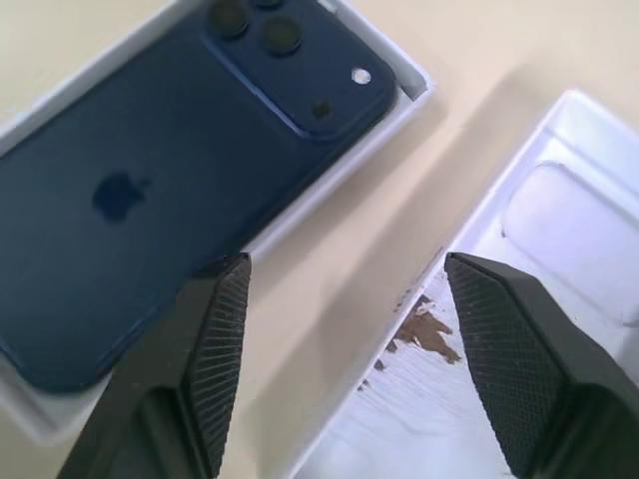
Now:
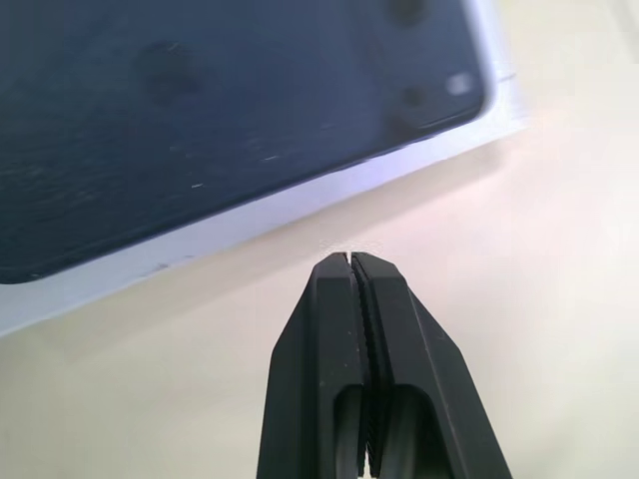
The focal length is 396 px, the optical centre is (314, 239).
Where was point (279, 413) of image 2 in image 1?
on the gripper
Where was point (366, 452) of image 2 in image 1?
on the gripper
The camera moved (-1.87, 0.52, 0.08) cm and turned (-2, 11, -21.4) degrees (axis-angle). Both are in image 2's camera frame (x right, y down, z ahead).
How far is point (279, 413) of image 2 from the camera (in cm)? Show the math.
Same point in image 1: it moves with the camera, so can't triangulate
Depth by eye ~ 6.0 cm
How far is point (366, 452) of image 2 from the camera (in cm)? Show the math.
Same point in image 1: it moves with the camera, so can't triangulate
Depth by eye ~ 6.9 cm
